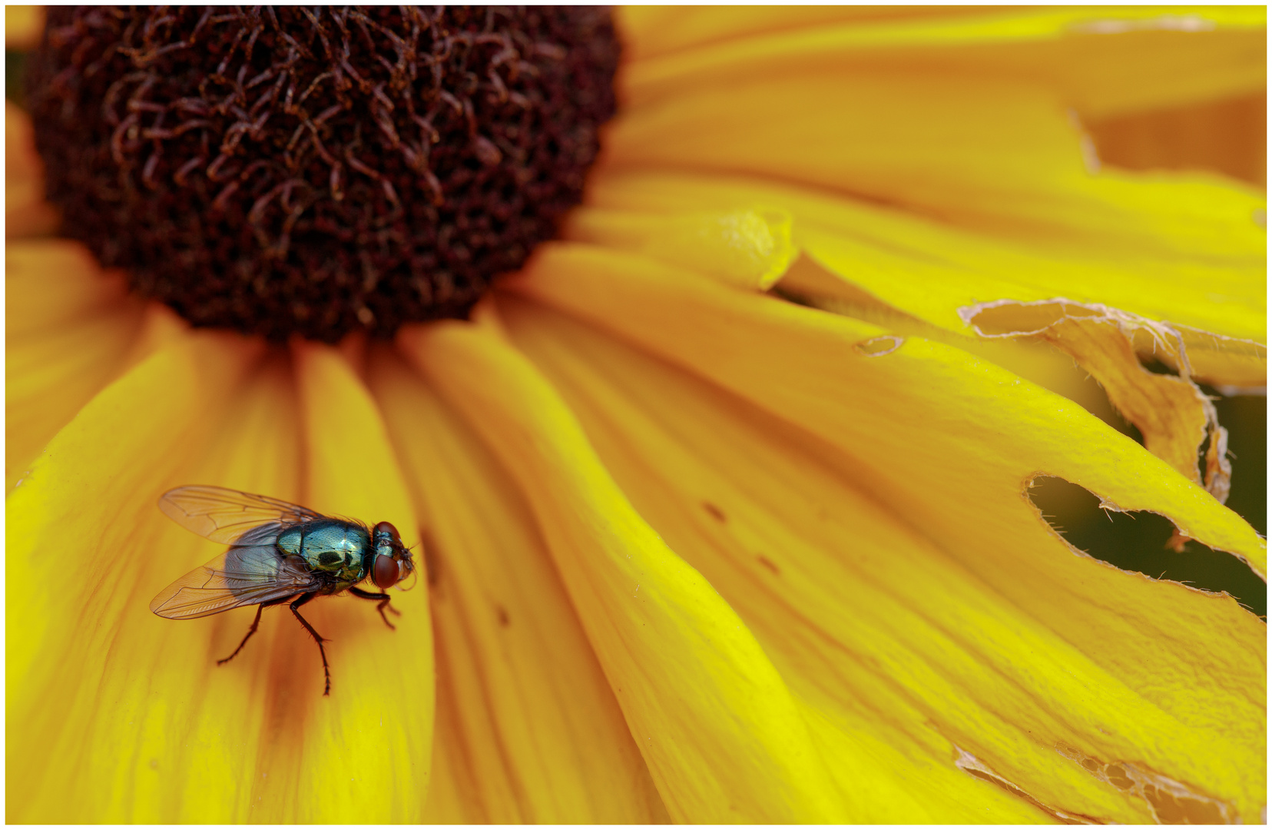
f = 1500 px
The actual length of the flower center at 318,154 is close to 19 millimeters.
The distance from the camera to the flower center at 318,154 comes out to 51 millimeters.
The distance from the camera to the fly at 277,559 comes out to 48 millimeters.
